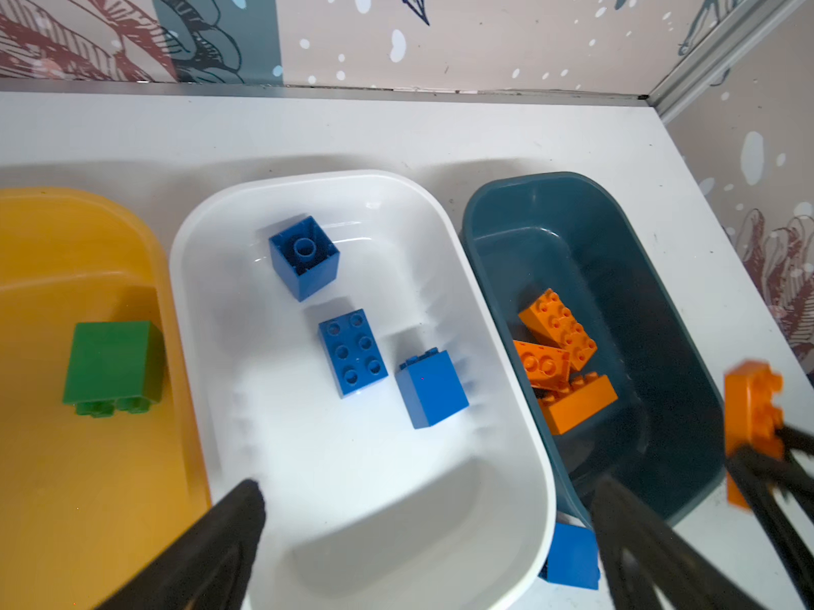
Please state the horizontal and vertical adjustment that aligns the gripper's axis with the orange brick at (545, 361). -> right by 98 mm, down by 78 mm
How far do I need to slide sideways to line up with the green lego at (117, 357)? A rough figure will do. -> left by 157 mm
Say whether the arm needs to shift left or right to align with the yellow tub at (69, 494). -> left
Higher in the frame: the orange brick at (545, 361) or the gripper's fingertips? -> the orange brick at (545, 361)
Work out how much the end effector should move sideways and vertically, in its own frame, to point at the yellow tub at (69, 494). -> left by 182 mm, down by 76 mm
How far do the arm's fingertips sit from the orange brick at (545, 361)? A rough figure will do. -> about 205 mm
